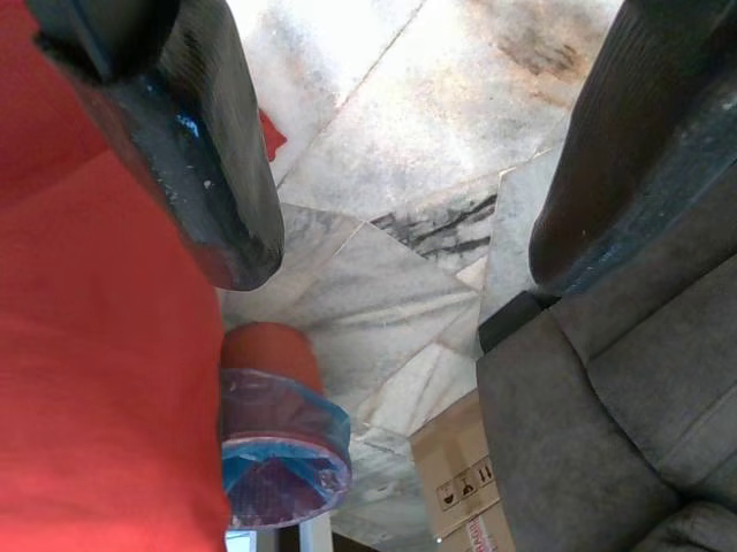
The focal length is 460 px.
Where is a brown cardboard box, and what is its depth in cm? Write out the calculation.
Location: (449, 447)
Edge pixels: (442, 413), (465, 520)
Size in pixels = √((465 - 442)² + (520 - 413)²) = 109 px
Actual size ≈ 23.2 cm
Depth = focal length · actual size / size in pixels = 460 · 23.2 / 109 = 97.9 cm
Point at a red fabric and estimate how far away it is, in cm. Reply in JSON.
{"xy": [111, 336], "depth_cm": 26.4}
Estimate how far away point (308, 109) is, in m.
0.608
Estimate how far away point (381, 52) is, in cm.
57.6
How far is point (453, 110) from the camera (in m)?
0.636
